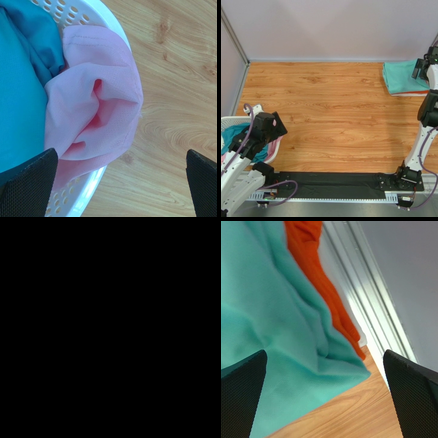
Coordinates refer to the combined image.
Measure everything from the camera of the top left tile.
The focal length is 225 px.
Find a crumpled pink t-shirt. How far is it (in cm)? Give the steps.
Pixel: (95, 108)
Edges: (93, 171), (94, 26)
Apparent size = sqrt((94 - 93)^2 + (171 - 26)^2) = 145 px
Physical size: about 12.4 cm
Distance from the camera = focal length * physical size / apparent size = 225 * 12.4 / 145 = 19.2 cm
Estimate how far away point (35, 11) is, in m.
0.202
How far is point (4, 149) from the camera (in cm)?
18.7
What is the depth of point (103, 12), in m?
0.181
